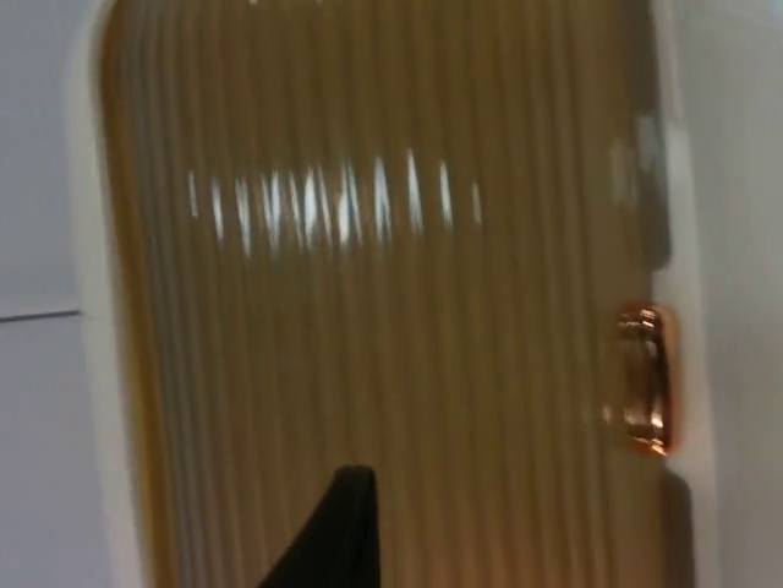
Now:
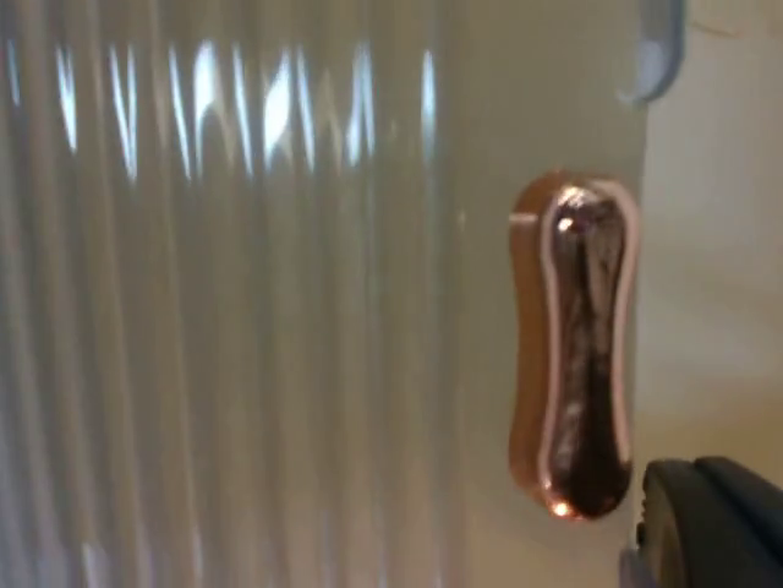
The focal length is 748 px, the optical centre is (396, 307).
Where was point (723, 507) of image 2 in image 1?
on the gripper
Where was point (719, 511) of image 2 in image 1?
on the gripper
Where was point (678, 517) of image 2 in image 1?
on the gripper
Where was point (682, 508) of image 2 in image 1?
on the gripper
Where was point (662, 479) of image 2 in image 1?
on the gripper
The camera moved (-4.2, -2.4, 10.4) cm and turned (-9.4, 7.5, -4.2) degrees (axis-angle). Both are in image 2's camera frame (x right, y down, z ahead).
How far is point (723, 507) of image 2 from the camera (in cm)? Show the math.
Match in image 1: it moves with the camera, so can't triangulate
Depth ≈ 9.9 cm
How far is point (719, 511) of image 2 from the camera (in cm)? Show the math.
Match in image 1: it moves with the camera, so can't triangulate
Depth ≈ 9.8 cm
